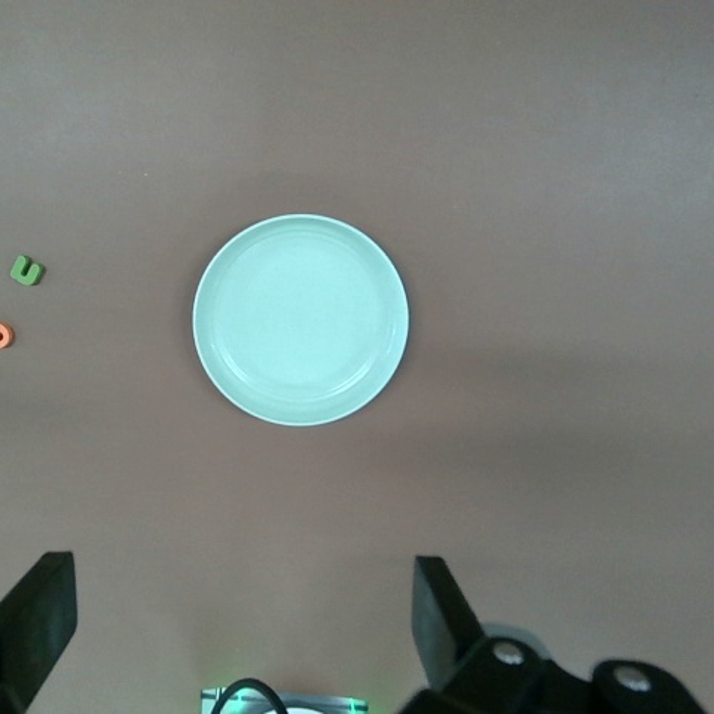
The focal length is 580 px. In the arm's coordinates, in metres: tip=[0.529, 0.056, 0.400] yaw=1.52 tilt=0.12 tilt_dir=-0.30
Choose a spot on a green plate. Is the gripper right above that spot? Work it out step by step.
Green plate: at (299, 320)
Where the gripper would land: (284, 324)
Error right in the image ≈ 0.015 m
Error up in the image ≈ 0.004 m
Image right, in the arm's axes = (cos(yaw), sin(yaw)) = (cos(1.52), sin(1.52)) = (0.051, 0.999)
Image up, in the arm's axes = (-sin(yaw), cos(yaw)) = (-0.999, 0.051)
Move = error right · image right + error up · image up = 0.015 · (0.051, 0.999) + 0.004 · (-0.999, 0.051) = (-0.003, 0.015) m
Target = tip + move = (0.529, 0.056) + (-0.003, 0.015) = (0.526, 0.071) m
Length of the move = √((-0.003)² + 0.015²) = 0.015 m
Lined up (within 0.02 m)? 0.015 < 0.02, so yes
